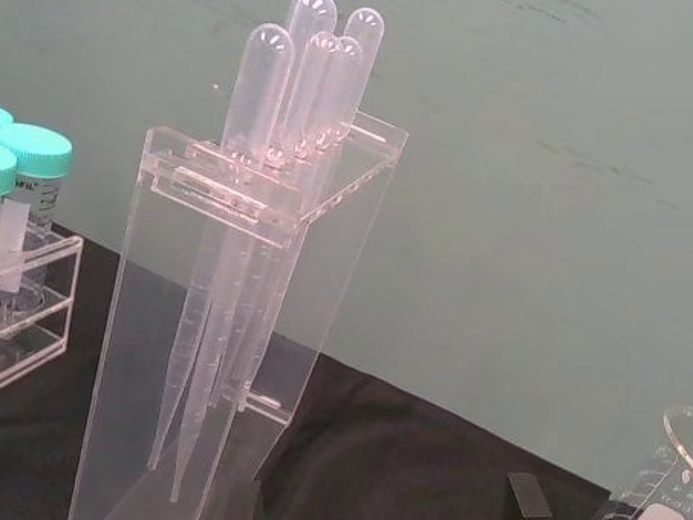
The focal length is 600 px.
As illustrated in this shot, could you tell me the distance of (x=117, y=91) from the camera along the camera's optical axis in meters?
0.832

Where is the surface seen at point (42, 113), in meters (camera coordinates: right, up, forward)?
(-0.436, 0.209, 0.878)

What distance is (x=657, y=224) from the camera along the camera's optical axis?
2.171 feet

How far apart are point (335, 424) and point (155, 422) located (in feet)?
0.652

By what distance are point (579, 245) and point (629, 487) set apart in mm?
421

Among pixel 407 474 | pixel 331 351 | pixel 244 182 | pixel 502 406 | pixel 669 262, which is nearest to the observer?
pixel 244 182

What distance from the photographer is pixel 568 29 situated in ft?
2.090

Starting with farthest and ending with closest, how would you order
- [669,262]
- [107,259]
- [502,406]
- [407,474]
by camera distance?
[502,406]
[669,262]
[107,259]
[407,474]

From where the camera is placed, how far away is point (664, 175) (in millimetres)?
645

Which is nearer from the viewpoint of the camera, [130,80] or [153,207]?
[153,207]

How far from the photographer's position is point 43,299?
0.325 meters

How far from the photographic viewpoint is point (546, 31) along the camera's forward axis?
64.5 cm

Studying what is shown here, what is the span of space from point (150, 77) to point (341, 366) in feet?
1.821

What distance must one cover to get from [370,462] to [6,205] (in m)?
0.240

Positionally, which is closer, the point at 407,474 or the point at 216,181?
the point at 216,181

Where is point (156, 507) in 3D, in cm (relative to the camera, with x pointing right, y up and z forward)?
(-6.8, -8.8, 21.1)

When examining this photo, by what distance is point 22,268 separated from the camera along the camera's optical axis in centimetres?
28.9

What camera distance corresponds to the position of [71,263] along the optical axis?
33.6 centimetres

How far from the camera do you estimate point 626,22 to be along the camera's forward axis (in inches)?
24.36

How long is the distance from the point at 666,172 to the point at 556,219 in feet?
0.408

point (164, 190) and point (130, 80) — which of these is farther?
point (130, 80)

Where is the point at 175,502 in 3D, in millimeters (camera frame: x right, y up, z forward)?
(-61, -86, 209)

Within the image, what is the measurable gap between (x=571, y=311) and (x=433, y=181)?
23.1cm
